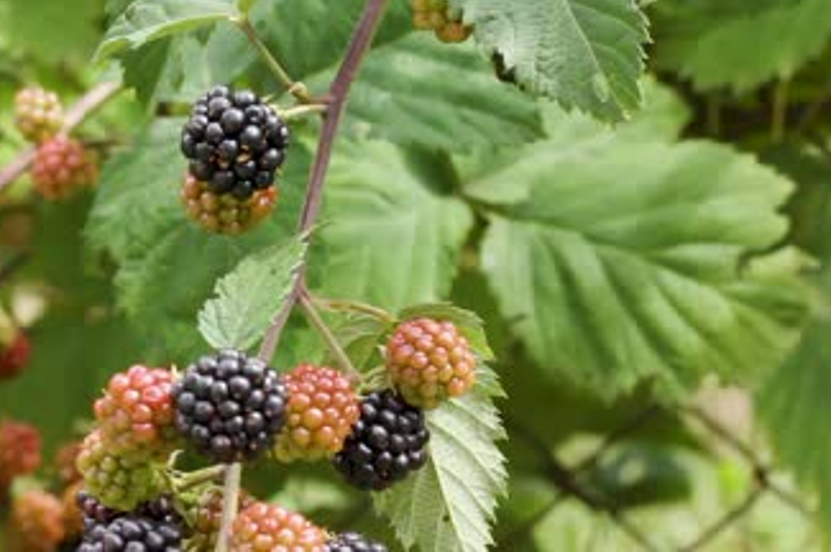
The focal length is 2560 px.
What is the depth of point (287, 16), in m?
0.583
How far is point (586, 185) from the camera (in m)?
0.632
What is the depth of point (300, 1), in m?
0.585
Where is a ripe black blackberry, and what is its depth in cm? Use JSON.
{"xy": [231, 405], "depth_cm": 40.0}
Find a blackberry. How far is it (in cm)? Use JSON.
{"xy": [233, 141], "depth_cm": 44.0}
